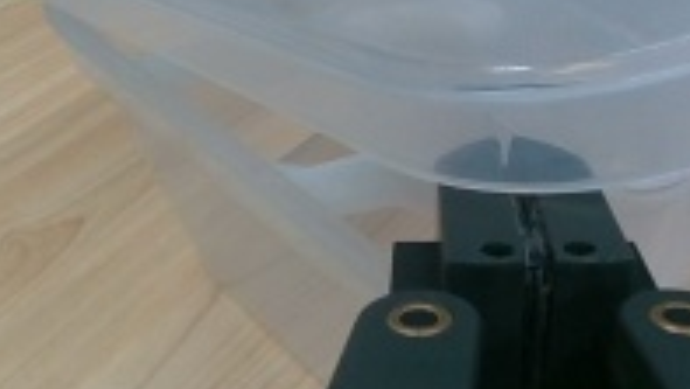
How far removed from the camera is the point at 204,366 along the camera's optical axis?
23.5 cm

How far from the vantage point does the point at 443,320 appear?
0.253 feet

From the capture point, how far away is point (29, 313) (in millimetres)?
262

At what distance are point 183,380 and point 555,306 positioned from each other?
0.563ft

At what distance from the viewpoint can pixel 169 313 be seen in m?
0.252

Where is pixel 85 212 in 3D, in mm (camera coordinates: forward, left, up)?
(290, 92, -7)

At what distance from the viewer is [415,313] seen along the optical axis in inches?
3.11

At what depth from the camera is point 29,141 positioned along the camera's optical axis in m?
0.324

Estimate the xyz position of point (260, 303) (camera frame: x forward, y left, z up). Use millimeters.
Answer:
(234, 24, -33)

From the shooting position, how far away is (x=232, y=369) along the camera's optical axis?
233mm

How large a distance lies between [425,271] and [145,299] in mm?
180

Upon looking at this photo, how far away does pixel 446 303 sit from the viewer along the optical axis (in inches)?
3.12

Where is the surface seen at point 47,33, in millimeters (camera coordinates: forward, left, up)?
(376, 136, 75)

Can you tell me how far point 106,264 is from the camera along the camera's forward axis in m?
0.271

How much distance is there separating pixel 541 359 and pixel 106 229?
0.223m
